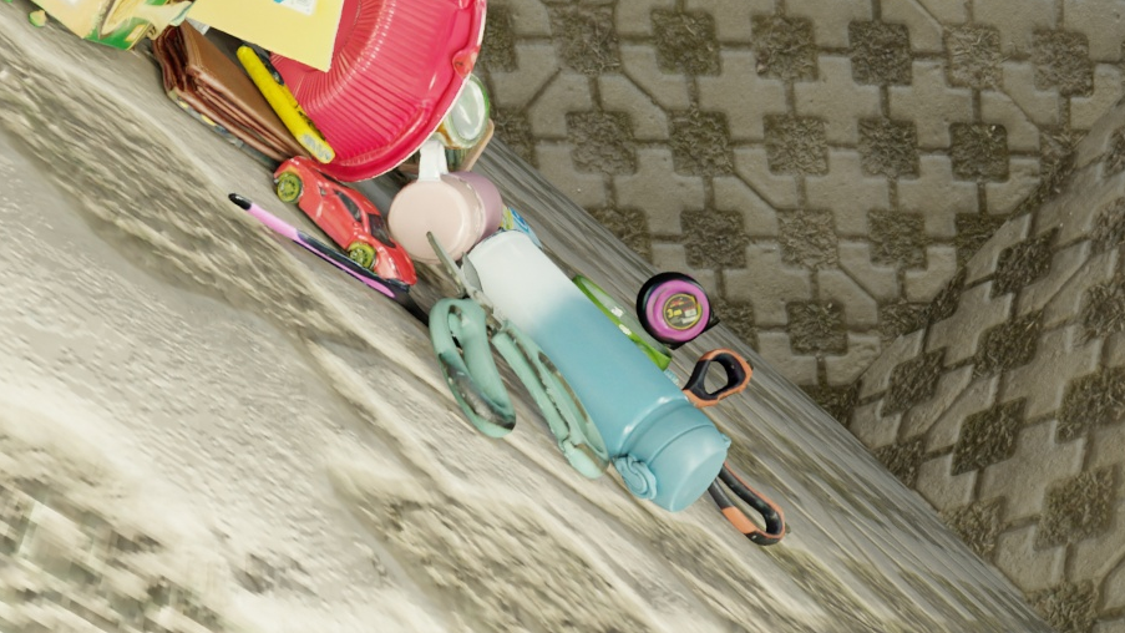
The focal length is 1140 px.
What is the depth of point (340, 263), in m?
0.620
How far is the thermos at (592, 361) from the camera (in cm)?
74.2
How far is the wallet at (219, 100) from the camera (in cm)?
73.8
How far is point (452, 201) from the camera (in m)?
0.816
